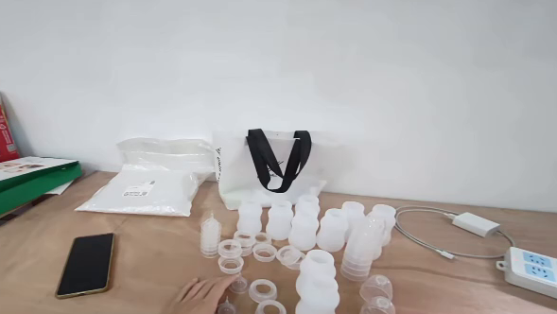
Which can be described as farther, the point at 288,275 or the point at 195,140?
the point at 195,140

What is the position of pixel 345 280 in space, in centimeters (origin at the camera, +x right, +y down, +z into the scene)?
(10.6, 27.2, 53.5)

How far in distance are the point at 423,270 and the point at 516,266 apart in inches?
5.69

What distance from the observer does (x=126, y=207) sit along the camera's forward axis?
643mm

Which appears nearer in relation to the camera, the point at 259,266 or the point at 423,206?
the point at 259,266

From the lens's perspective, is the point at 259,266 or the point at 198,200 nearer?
the point at 259,266

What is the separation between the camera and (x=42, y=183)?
70.1 centimetres

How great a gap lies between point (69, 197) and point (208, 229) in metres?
0.456

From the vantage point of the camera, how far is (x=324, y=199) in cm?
85.3

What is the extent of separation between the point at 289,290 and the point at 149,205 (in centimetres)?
37.0

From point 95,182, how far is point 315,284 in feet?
2.274

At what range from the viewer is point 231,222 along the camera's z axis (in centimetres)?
66.8

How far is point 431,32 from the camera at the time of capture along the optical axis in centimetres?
66.4

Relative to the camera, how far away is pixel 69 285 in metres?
0.436

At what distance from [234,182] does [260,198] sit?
87 millimetres

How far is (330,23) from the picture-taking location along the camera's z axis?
25.81 inches

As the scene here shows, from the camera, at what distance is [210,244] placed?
54.6 centimetres

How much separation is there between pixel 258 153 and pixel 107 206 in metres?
0.393

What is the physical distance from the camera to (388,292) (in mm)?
503

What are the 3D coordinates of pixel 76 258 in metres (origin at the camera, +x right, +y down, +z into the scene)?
(-0.366, 0.246, 0.491)

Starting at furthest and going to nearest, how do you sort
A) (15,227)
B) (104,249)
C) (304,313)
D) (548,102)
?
(548,102), (15,227), (104,249), (304,313)

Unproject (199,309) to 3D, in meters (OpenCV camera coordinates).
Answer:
(-0.107, 0.270, 0.391)

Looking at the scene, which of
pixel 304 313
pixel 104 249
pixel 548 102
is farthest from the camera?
pixel 548 102
